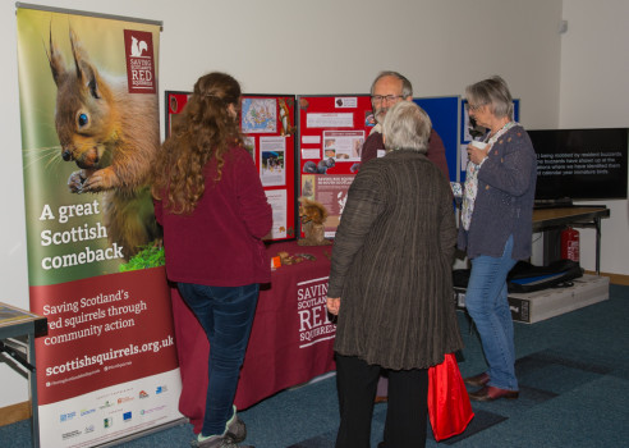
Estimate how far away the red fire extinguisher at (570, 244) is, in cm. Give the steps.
Edge pixels: (570, 227), (570, 260)
Physical span ≈ 28.4 cm
Span in the image = 260 − 227 = 33 px
Focal length ≈ 680 px
Depth = focal length × physical span ÷ span in the image = 680 × 28.4 ÷ 33 = 585.2 cm
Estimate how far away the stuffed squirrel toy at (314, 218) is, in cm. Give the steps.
Edge pixels: (313, 199), (312, 246)
Physical span ≈ 24.6 cm
Span in the image = √((313 − 312)² + (246 − 199)²) = 47 px
Depth = focal length × physical span ÷ span in the image = 680 × 24.6 ÷ 47 = 355.9 cm
